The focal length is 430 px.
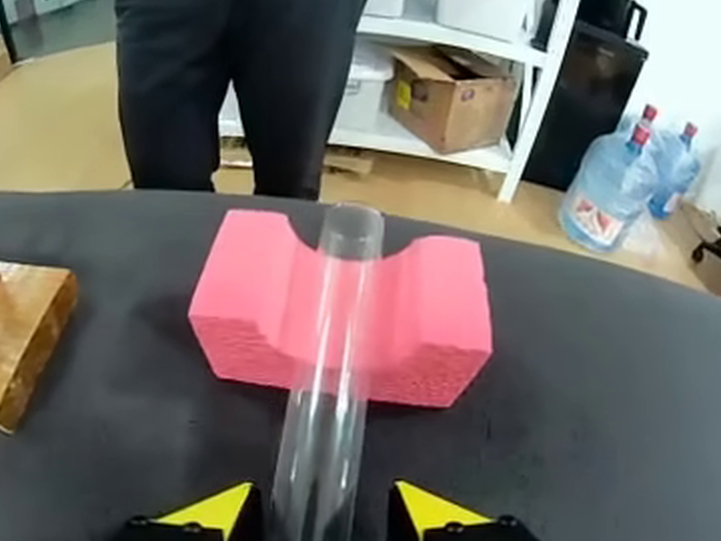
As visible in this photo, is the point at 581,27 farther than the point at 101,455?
Yes

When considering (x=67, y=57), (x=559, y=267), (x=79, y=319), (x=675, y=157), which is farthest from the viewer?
(x=67, y=57)

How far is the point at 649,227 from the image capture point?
1.503 m

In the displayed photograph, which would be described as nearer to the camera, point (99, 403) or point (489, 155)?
point (99, 403)

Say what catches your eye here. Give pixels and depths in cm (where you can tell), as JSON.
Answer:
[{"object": "clear glass test tube", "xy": [311, 529]}, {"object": "pink foam block", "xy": [413, 317], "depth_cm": 11.2}]

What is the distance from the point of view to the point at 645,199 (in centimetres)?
116.2

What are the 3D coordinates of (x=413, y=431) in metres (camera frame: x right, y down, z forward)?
(0.017, 0.051, 0.126)

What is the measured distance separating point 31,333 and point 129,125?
1.829 feet

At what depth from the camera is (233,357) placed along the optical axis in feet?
0.395

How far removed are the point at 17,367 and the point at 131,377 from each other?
0.045 meters

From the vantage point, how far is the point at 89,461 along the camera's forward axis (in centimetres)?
10.5

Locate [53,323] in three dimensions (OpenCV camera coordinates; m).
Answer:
(-0.117, 0.016, 0.131)

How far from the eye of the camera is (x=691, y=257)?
56.78 inches

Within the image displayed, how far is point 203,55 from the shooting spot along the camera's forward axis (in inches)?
19.54

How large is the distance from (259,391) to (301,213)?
3.44 inches

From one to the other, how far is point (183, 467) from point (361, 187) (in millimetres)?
1358

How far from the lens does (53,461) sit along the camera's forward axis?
0.102m

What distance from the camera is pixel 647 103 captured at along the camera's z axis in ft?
4.842
